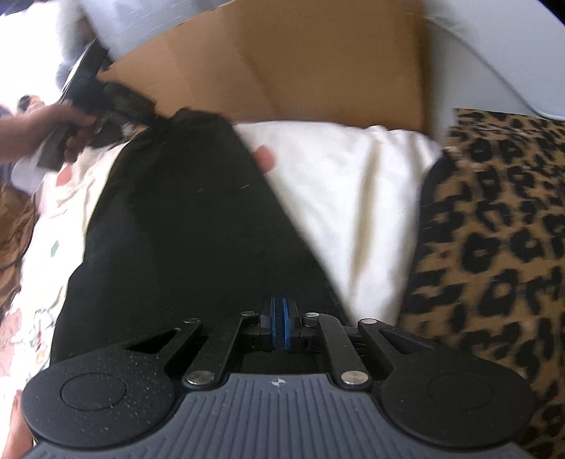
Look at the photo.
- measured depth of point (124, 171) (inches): 14.5
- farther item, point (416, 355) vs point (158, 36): point (158, 36)
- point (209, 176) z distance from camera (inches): 11.5
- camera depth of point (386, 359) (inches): 2.5
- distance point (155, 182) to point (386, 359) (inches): 13.9
